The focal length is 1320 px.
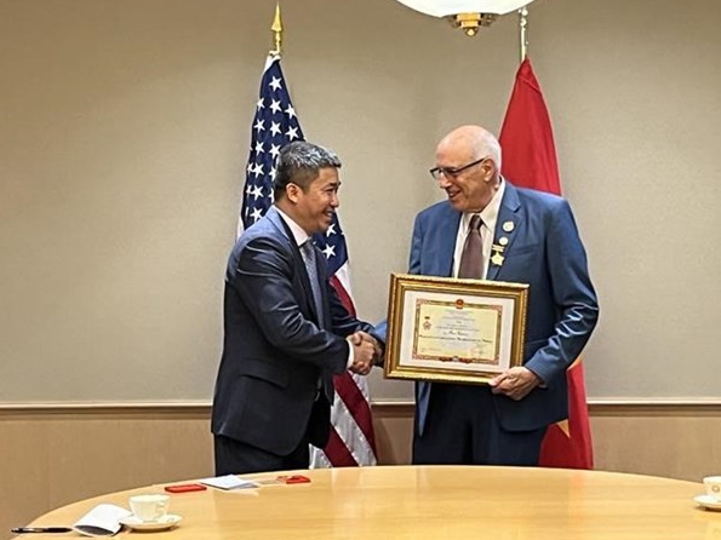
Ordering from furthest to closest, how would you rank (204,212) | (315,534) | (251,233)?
(204,212), (251,233), (315,534)

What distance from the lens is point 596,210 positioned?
5009mm

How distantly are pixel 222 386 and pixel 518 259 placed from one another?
3.34 feet

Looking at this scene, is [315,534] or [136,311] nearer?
[315,534]

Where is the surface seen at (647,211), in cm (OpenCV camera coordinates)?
(109, -22, 501)

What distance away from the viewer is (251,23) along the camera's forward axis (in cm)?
498

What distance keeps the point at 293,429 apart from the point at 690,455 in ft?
5.88

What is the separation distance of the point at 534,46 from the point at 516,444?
1641 millimetres

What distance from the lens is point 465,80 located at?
499 cm

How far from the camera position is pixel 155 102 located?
4977 mm

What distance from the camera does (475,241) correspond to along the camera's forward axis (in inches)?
169

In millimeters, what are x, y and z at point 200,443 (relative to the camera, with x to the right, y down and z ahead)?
(-606, 659, 4995)

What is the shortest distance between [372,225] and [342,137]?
0.35 m

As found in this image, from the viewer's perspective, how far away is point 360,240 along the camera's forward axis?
16.4 feet

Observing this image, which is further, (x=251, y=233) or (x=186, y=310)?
(x=186, y=310)

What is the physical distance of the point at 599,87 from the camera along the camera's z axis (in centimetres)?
500

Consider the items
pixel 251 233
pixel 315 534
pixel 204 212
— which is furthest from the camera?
pixel 204 212

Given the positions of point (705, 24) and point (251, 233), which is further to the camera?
point (705, 24)

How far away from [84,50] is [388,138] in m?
1.20

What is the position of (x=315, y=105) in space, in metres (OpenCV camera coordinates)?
(-0.17, -0.62, 4.99)

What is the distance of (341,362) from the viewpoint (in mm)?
4091

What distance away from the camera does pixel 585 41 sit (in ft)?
16.4

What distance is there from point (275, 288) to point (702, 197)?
1891mm
